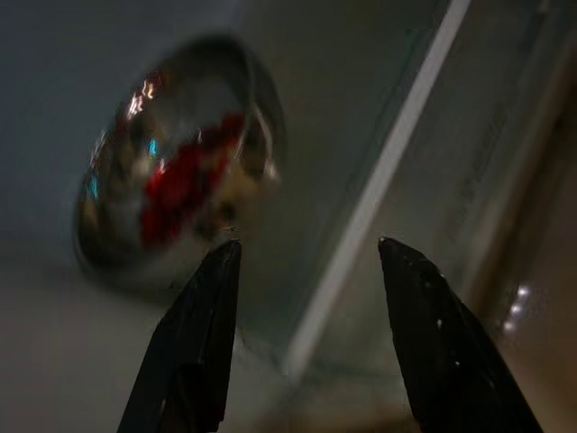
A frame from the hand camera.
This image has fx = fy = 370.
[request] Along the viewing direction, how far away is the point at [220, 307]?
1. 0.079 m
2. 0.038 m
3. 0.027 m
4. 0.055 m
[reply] 1. 0.079 m
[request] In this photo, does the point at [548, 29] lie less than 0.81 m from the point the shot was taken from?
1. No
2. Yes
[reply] 2. Yes
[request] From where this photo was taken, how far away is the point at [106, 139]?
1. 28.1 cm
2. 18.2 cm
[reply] 1. 28.1 cm
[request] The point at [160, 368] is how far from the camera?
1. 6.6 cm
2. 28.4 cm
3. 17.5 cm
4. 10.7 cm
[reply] 1. 6.6 cm
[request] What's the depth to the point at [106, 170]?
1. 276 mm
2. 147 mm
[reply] 1. 276 mm
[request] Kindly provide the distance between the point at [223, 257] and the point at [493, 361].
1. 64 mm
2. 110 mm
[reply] 1. 64 mm
